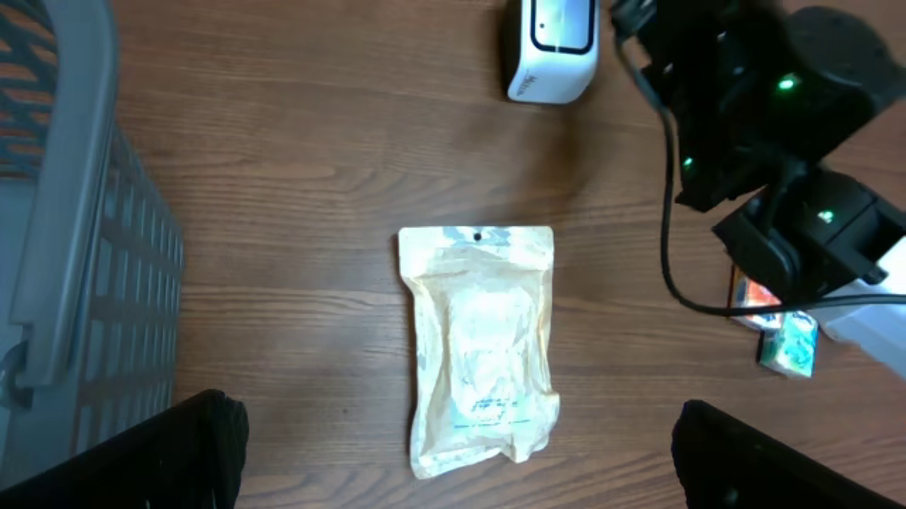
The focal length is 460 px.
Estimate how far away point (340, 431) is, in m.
0.41
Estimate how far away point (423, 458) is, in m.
0.41
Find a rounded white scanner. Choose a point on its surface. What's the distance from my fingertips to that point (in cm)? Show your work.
Where the fingertips would meet: pixel (450, 418), depth ≈ 9.5 cm
Rounded white scanner: pixel (548, 30), depth ≈ 46.8 cm
Forward = object depth - fingertip depth = 46.8 - 9.5 = 37.3 cm
Right of the fingertips ≈ 9.7 cm
Down from the fingertips ≈ -26.4 cm
Distance = sqrt(forward^2 + right^2 + down^2) = sqrt(37.3^2 + 9.7^2 + (-26.4)^2) = 46.7 cm
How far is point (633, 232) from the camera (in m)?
0.54
